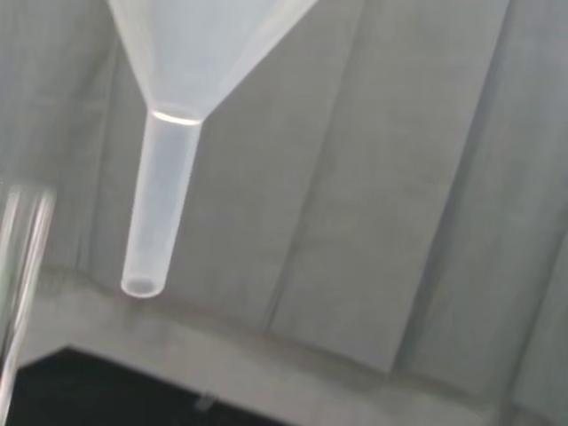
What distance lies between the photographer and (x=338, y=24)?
92.3cm

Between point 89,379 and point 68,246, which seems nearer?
point 89,379

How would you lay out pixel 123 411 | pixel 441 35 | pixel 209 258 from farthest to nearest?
pixel 209 258 → pixel 441 35 → pixel 123 411

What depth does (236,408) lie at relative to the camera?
681 millimetres

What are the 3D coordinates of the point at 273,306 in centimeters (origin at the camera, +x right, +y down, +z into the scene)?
(-2.4, 17.8, 103.6)

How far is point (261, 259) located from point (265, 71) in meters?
0.342

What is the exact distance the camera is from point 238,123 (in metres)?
0.990

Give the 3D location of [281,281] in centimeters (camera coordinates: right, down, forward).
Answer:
(-0.9, 12.7, 100.6)

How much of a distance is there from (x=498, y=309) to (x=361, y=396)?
0.314 m

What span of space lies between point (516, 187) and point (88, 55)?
0.846m

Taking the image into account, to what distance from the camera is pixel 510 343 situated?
95.4 cm

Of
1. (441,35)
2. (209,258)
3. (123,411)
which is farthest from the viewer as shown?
(209,258)

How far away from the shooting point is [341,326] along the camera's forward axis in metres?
0.996

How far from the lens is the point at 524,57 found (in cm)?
87.4

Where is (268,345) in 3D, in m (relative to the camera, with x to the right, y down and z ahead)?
(-0.036, 0.266, 1.091)

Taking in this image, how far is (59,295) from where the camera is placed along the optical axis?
3.912ft

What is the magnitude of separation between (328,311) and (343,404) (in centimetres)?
21.4

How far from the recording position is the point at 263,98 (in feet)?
3.192

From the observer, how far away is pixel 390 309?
0.961 meters

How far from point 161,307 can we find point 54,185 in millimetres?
342

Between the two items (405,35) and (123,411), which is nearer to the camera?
(123,411)

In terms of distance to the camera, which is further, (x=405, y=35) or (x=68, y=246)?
(x=68, y=246)

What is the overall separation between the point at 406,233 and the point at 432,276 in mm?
87
